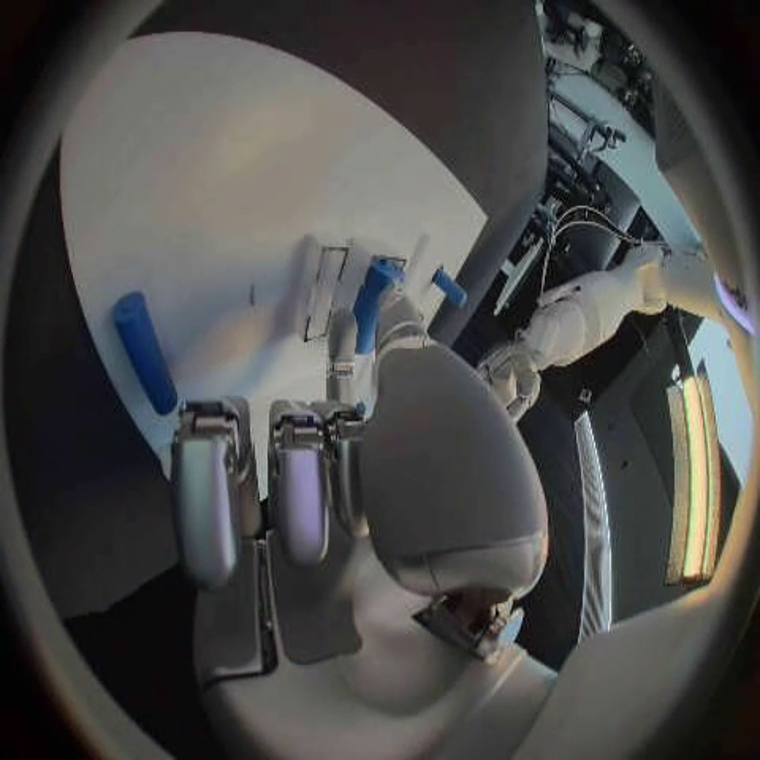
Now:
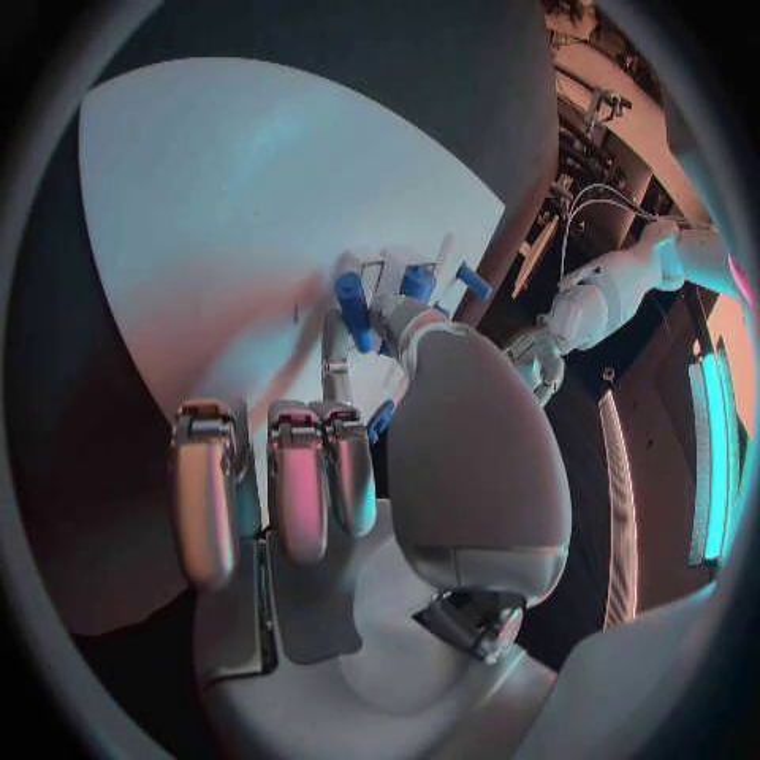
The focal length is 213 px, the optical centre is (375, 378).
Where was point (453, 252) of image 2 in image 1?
[428, 253]
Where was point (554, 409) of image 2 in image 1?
[529, 425]
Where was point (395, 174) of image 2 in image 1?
[366, 163]
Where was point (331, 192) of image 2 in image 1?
[296, 172]
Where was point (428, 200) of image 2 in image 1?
[402, 195]
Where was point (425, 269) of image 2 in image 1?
[393, 264]
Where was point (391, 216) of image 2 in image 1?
[361, 206]
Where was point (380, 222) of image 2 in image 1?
[349, 210]
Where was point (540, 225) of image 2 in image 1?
[525, 246]
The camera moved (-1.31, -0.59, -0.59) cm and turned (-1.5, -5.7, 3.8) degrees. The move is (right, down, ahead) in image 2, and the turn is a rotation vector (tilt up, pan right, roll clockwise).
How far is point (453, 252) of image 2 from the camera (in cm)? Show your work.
In image 1: (428, 253)
Lens distortion: too large to triangulate
Depth by eye ≈ 20.8 cm
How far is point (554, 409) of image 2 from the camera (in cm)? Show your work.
In image 1: (529, 425)
Lens distortion: too large to triangulate
Depth by eye ≈ 146.3 cm
